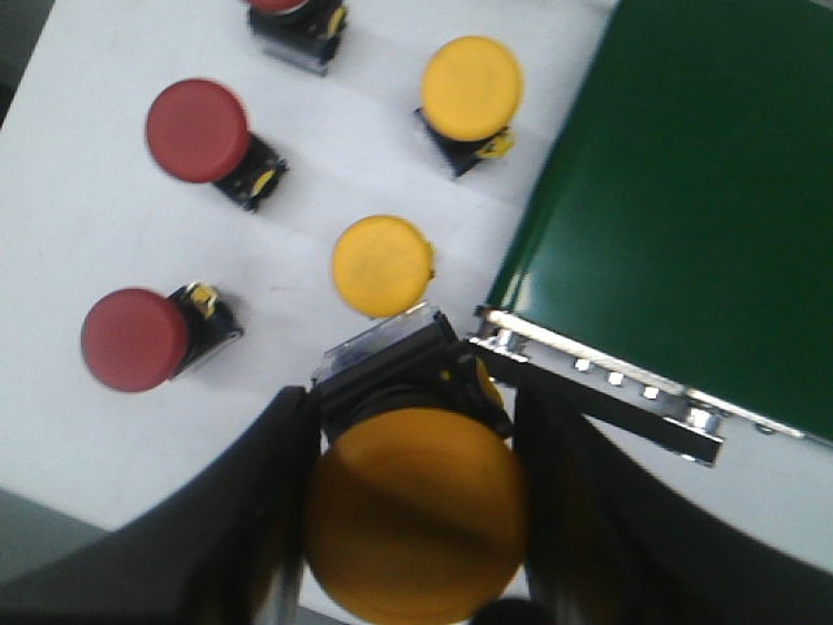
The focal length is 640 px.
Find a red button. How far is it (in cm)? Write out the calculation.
Position in the image: (134, 332)
Edges: (86, 317), (178, 363)
Size in pixels = √((178 - 86)² + (363 - 317)²) = 103 px
Real size ≈ 3.8 cm
Depth = focal length × real size / size in pixels = 640 × 3.8 / 103 = 23.6 cm
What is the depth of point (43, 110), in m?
0.315
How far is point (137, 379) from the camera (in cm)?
23.7
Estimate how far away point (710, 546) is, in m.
0.070
